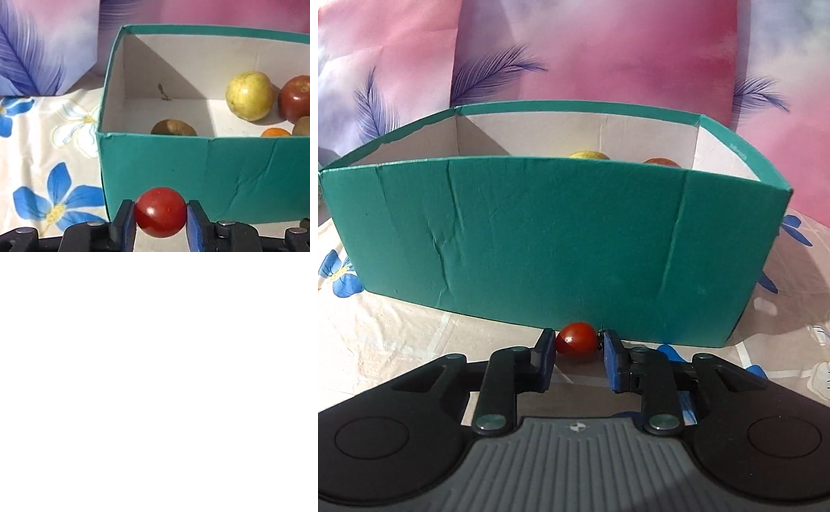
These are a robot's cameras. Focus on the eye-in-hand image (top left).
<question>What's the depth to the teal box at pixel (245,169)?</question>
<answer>23.5 centimetres.</answer>
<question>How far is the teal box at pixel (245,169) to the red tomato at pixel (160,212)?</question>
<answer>12.6 centimetres.</answer>
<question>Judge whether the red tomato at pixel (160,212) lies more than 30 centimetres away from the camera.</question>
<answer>Nope.</answer>
